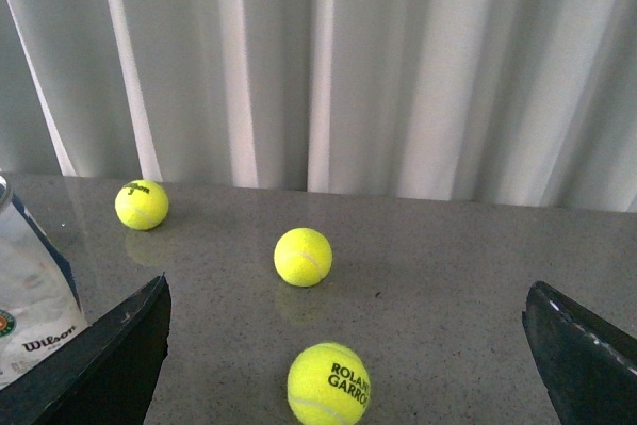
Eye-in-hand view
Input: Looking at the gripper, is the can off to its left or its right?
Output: left
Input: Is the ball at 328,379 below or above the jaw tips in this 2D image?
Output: below
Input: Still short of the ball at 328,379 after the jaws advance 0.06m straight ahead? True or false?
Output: true
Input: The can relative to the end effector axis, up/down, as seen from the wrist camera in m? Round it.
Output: down: 0.13m
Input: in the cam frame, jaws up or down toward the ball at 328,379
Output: down
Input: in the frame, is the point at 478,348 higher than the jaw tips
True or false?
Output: false
